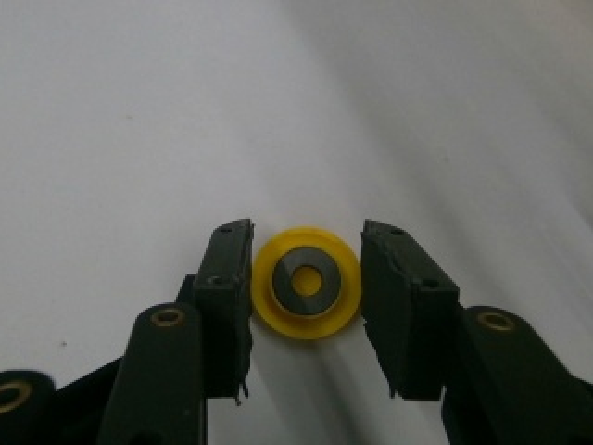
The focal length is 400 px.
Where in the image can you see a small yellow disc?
(306, 310)

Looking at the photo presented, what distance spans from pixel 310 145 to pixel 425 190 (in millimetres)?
39

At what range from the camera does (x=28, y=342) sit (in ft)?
0.337

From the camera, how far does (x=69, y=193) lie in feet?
0.392

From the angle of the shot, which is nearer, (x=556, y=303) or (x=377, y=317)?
(x=377, y=317)

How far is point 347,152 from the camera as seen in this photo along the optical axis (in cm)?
13.2

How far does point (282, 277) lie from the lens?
3.58 inches

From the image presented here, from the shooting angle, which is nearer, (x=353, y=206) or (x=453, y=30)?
(x=353, y=206)

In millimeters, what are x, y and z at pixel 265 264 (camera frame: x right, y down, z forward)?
(-7, 10, 93)

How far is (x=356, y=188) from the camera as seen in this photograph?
12.7 cm

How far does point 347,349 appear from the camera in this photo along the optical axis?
0.102 metres

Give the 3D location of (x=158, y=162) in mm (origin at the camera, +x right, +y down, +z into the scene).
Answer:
(-44, -19, 126)

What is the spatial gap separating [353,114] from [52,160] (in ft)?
0.326

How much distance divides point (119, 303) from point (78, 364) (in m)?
0.018

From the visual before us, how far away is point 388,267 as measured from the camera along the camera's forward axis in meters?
0.081

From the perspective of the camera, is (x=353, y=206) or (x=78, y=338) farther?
(x=353, y=206)

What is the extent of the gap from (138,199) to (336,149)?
65mm

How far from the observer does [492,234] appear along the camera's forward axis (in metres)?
0.124
